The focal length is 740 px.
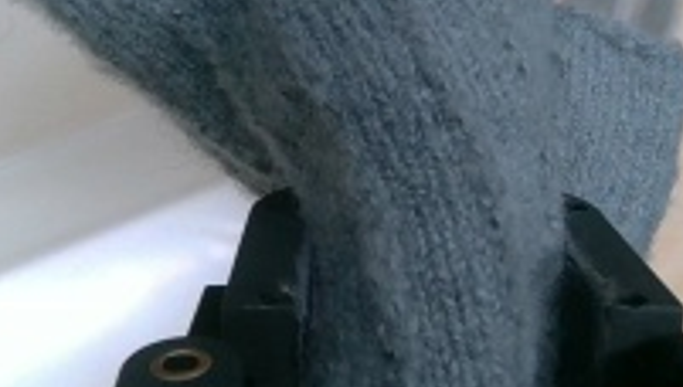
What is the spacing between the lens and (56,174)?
0.296 m

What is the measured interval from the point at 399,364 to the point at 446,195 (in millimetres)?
20

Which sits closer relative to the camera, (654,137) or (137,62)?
(137,62)

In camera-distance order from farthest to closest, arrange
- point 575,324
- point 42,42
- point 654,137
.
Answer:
point 42,42 → point 654,137 → point 575,324

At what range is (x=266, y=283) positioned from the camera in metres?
0.082

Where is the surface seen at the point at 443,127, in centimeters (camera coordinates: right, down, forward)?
(1.2, -0.8, 8.7)

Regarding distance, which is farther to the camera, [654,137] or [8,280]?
[8,280]

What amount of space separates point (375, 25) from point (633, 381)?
0.163 feet

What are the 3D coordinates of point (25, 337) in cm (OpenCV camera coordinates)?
(-11.5, 5.3, 26.9)

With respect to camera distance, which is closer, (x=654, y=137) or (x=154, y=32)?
(x=154, y=32)

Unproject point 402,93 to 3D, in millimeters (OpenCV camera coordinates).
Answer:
(7, -12, 87)

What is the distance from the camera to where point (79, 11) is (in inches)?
4.03

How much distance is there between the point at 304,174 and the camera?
9.4 centimetres

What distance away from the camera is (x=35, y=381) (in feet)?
0.863

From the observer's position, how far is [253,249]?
0.089 meters

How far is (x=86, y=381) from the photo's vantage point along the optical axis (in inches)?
10.47

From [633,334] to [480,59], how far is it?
3.8cm

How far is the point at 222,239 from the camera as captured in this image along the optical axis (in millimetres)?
297

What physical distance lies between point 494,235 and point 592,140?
5.7cm

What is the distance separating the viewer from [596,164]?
0.130 metres

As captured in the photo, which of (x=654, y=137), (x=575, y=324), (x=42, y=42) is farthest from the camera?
(x=42, y=42)
